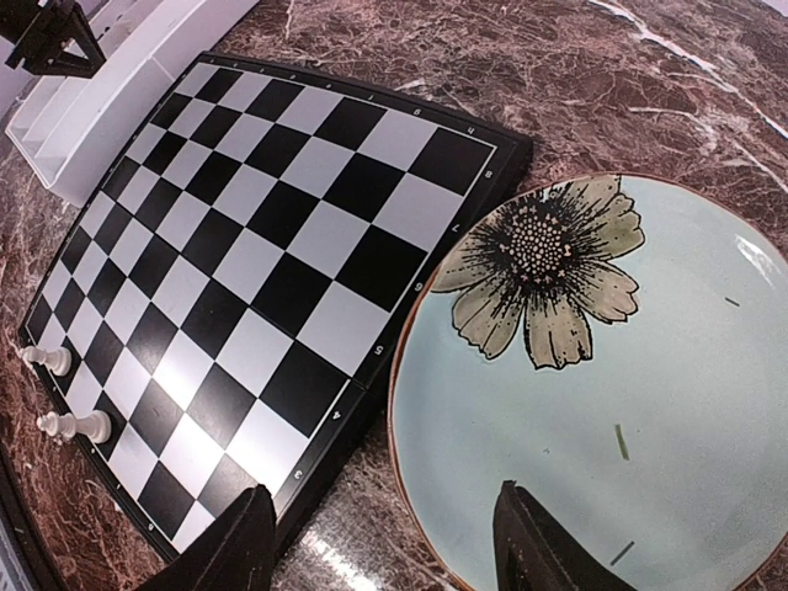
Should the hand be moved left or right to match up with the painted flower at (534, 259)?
The painted flower at (534, 259)? right.
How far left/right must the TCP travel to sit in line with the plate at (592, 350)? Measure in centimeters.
It comes to 8.7 centimeters right.
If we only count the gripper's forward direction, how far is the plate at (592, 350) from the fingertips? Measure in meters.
Around 0.074 meters forward.
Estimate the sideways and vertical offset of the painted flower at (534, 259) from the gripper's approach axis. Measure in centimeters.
The gripper should go 6.5 centimeters right and 2.7 centimeters up.
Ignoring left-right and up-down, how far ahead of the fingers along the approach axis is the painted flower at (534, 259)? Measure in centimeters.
Something like 10.2 centimeters.
